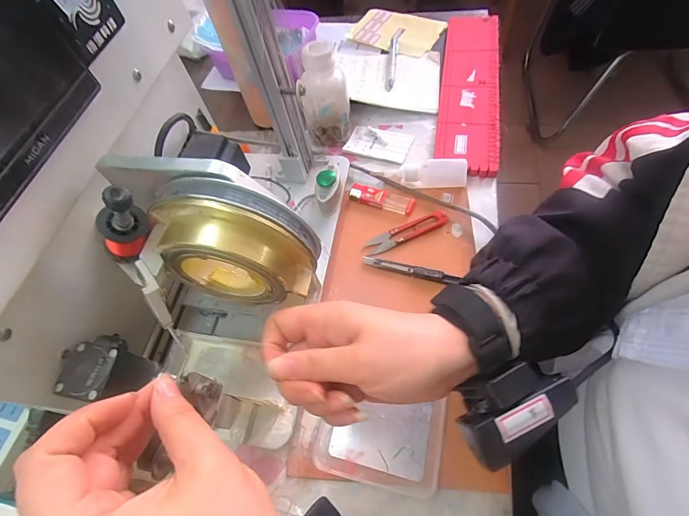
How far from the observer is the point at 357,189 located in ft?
1.477

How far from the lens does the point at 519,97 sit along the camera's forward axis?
133.9 cm

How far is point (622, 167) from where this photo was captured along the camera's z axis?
0.863ft

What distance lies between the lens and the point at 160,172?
0.230 meters

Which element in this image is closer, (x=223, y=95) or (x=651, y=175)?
(x=651, y=175)

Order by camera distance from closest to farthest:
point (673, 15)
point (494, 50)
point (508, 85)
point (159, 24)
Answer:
point (159, 24) → point (494, 50) → point (673, 15) → point (508, 85)

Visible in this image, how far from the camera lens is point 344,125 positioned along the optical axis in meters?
0.490

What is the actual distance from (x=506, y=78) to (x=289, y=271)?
4.773 ft

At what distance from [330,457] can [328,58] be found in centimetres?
42.7

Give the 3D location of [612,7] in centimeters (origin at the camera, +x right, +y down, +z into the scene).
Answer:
(69.0, -64.6, 91.1)

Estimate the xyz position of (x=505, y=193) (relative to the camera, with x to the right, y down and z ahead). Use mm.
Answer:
(558, -225, 1232)

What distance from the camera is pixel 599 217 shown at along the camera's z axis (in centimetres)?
24.9

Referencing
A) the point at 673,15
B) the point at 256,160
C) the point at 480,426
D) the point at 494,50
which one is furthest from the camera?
the point at 673,15

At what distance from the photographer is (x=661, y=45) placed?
3.161 feet

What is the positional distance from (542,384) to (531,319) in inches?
1.56

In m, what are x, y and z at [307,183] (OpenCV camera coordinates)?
(-0.048, -0.098, 0.462)

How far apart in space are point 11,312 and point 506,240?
1.158 ft

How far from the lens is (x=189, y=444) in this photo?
16.8 centimetres

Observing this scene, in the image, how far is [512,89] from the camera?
134.6 cm

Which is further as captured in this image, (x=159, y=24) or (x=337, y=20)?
(x=337, y=20)

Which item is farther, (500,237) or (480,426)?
(500,237)

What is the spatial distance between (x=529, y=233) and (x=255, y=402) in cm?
27.3

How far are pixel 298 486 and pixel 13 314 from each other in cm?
26.1
